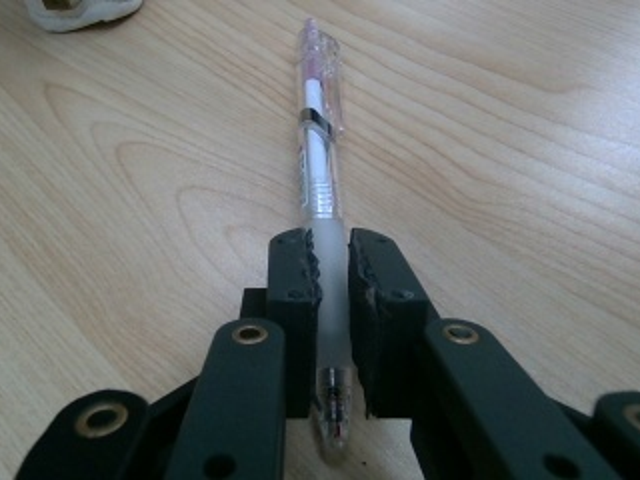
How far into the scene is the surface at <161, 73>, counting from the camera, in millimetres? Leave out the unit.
161
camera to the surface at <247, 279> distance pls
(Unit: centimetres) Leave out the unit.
11.7
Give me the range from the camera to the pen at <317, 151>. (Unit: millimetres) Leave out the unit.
125
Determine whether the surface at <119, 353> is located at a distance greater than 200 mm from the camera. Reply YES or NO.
NO
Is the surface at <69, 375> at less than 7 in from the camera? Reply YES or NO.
YES
